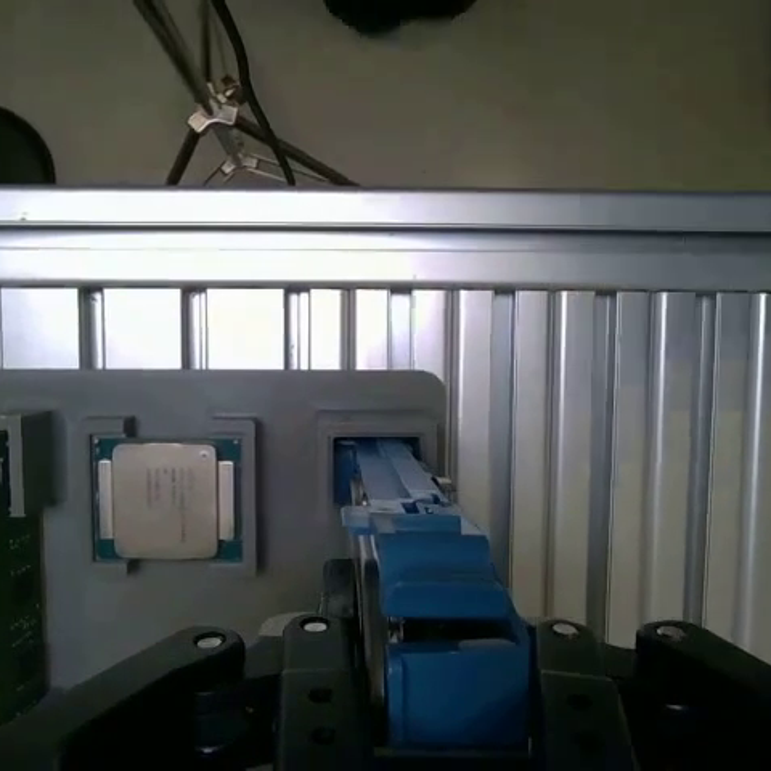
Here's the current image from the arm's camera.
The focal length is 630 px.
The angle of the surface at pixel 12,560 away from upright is 10°.
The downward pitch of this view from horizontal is 85°.
